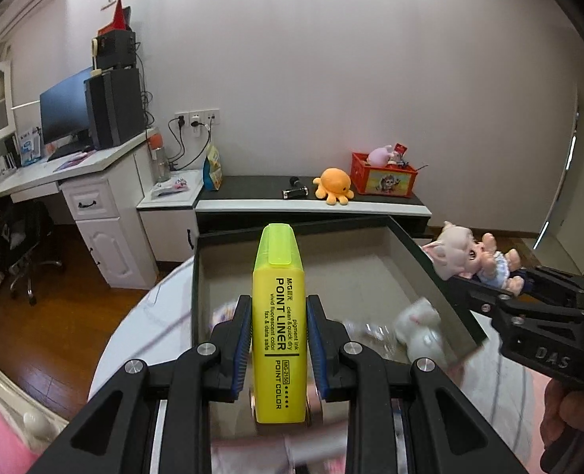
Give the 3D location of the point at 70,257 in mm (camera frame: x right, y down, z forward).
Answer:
(-1583, 141, 1202)

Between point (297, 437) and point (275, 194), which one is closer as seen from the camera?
point (297, 437)

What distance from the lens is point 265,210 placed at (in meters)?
1.043

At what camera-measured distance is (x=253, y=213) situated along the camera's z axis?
3.465ft

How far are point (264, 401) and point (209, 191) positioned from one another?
1.170 m

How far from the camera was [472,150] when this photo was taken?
1295mm

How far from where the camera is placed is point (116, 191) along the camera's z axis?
0.803 m

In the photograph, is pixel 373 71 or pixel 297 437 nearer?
pixel 297 437

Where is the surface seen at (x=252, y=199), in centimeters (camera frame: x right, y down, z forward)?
(-18.2, -17.3, 110.3)

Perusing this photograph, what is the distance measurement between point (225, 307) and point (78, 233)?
2038mm

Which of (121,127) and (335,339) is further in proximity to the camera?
(121,127)

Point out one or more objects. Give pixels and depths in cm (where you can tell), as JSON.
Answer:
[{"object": "doll", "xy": [476, 260]}, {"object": "yellow highlighter", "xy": [278, 327], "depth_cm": 10.0}]

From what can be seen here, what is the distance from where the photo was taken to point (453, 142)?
4.154 ft

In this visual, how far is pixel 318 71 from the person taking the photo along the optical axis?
1026 mm

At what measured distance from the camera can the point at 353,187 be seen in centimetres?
127.5

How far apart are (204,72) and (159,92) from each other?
0.890 ft

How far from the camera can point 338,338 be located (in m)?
0.083

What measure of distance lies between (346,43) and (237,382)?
1382 millimetres
